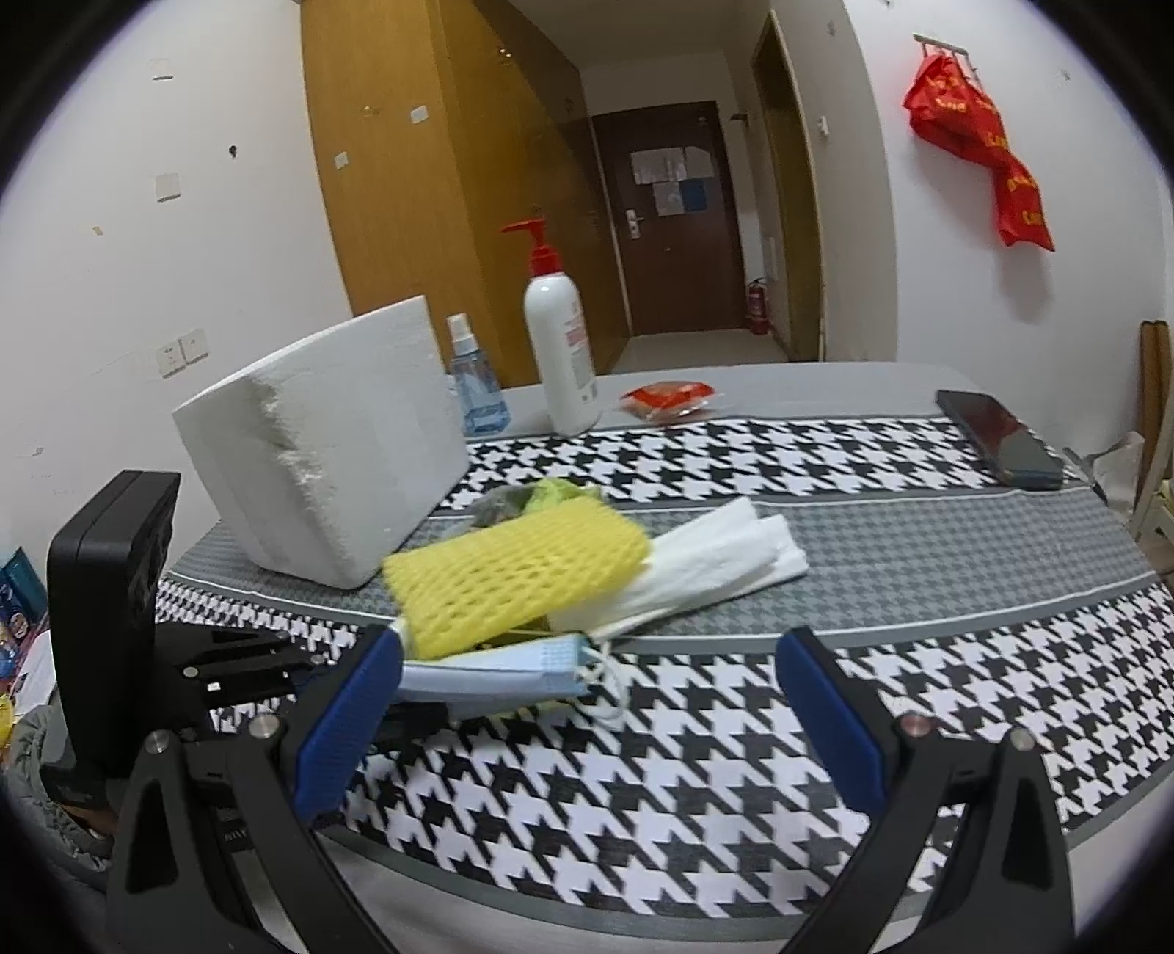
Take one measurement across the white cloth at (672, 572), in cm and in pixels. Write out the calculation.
Actual size: about 4.0 cm
Edge pixels: (660, 535), (685, 611)
Size in pixels = sqrt((685 - 660)^2 + (611 - 535)^2) = 80 px
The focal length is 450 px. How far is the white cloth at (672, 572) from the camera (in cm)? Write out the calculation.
Depth = focal length * actual size / size in pixels = 450 * 4.0 / 80 = 22.5 cm
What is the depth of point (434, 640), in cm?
15.8
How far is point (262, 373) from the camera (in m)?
0.192
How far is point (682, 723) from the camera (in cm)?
16.2
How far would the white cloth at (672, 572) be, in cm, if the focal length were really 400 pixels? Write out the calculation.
Depth = focal length * actual size / size in pixels = 400 * 4.0 / 80 = 20.0 cm
